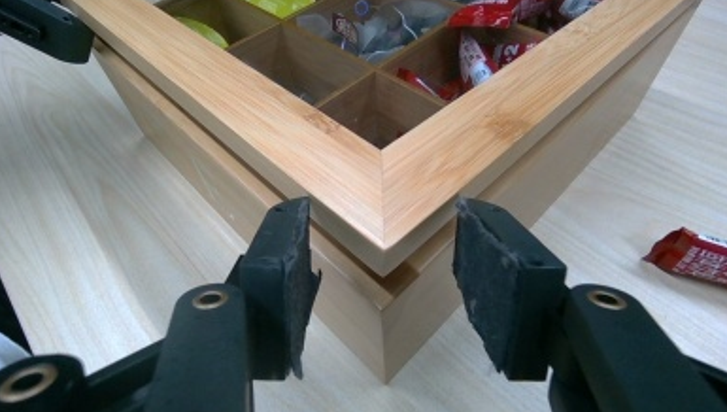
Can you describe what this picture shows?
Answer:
A black two-fingered gripper is at the corner of a wooden box with compartments of wrapped packets, set on a light wood-grain table with a red packet lying to the right.
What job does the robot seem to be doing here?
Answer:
It seems to be handling the frame-like lid of the wooden box, perhaps opening or closing it.
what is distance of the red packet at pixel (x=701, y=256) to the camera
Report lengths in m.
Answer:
0.178 meters
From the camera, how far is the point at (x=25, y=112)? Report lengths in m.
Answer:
0.303 meters
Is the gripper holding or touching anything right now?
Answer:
Its open fingers are on either side of the wooden box's corner, but it's not clear whether they are touching it.
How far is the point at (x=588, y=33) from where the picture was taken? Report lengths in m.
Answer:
0.157 meters
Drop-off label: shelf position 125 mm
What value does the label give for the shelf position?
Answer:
125 mm
